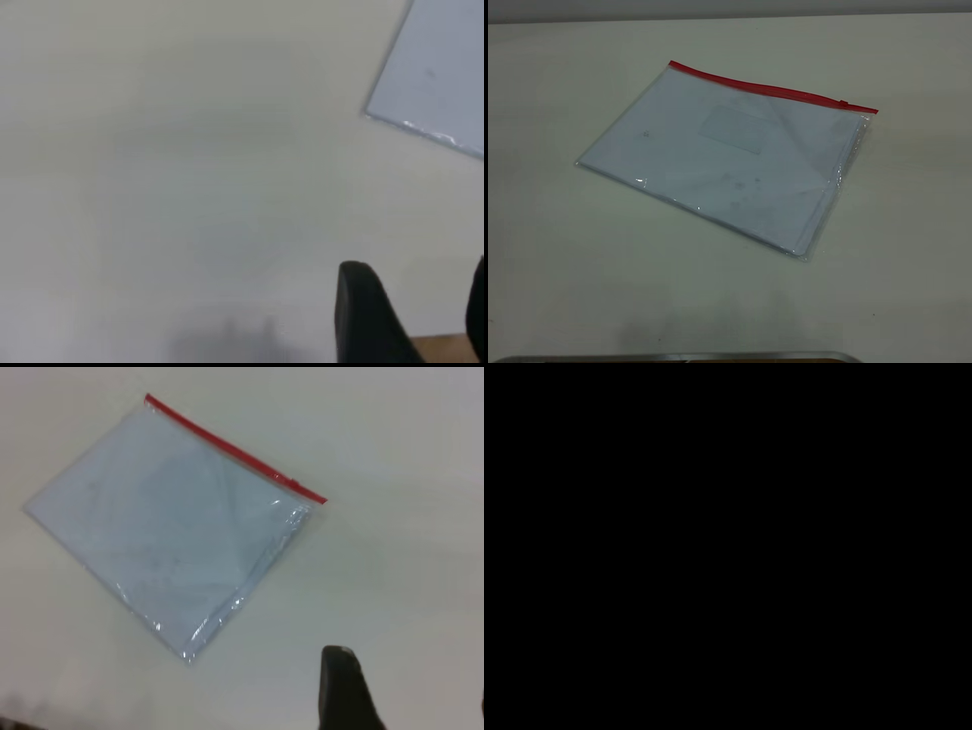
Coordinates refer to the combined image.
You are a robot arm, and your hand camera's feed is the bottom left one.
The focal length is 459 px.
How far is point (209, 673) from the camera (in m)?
0.469
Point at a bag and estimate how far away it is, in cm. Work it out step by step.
Pixel: (165, 527)
Opposite edges: (106, 586), (234, 446)
Size in pixels = sqrt((234 - 106)^2 + (586 - 446)^2) = 190 px
Physical size ≈ 23.3 cm
Depth = focal length * physical size / size in pixels = 459 * 23.3 / 190 = 56.3 cm
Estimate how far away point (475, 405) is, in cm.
55.5
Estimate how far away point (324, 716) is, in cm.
9.2
